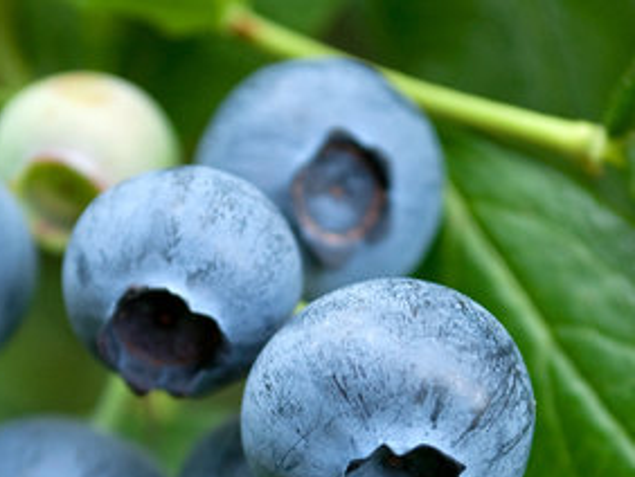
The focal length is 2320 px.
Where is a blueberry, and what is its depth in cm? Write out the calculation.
Pixel: (388, 417)
Opposite edges: (242, 437), (532, 397)
Apparent size = √((532 − 242)² + (437 − 397)²) = 293 px
Physical size ≈ 1.5 cm
Depth = focal length × physical size ÷ apparent size = 2320 × 1.5 ÷ 293 = 11.9 cm
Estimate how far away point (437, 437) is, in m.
0.115
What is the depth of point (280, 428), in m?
0.117
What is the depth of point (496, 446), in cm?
11.6
